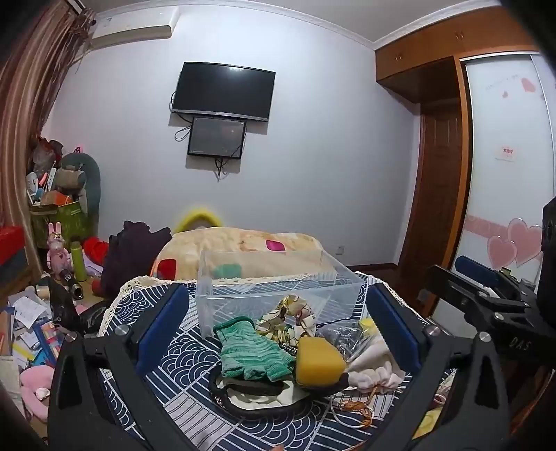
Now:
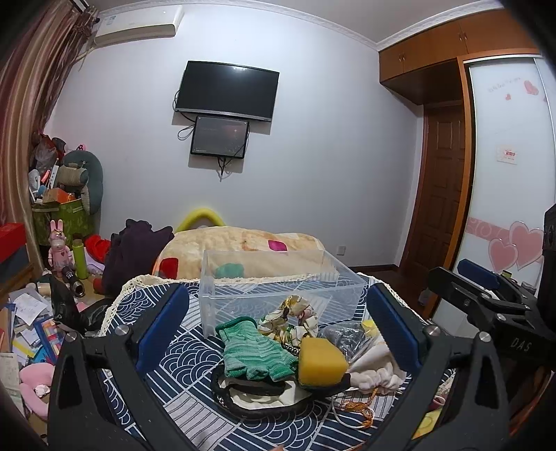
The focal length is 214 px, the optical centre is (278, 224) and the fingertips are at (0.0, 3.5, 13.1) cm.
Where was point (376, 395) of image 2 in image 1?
[375, 394]
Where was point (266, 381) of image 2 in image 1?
[264, 381]
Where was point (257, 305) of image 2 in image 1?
[255, 305]
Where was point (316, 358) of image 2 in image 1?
[314, 357]
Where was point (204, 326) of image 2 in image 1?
[202, 326]
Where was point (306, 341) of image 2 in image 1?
[304, 340]
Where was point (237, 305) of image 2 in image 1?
[235, 306]
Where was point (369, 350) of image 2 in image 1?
[367, 349]
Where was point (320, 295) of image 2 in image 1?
[318, 294]
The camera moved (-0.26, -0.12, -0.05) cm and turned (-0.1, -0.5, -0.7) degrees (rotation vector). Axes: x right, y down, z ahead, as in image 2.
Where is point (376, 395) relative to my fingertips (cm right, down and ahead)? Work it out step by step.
Same point in image 1: (375, 394)
Lens distortion: too large to triangulate
Depth ≈ 17.5 cm
Right of the camera ≈ 11.8 cm
Down from the camera ≈ 20.7 cm
From the fingertips = (right, down, depth) - fingertips = (11.8, 20.7, 17.5) - (0.0, 3.5, 13.1) = (11.8, 17.2, 4.4) cm
Would the fingertips close on that exact spot? no
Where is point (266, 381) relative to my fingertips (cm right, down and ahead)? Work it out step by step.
Same point in image 1: (264, 381)
Lens distortion: too large to triangulate
Depth ≈ 17.5 cm
Right of the camera ≈ -1.2 cm
Down from the camera ≈ 16.1 cm
From the fingertips = (right, down, depth) - fingertips = (-1.2, 16.1, 17.5) - (0.0, 3.5, 13.1) = (-1.2, 12.6, 4.4) cm
Would the fingertips close on that exact spot? no
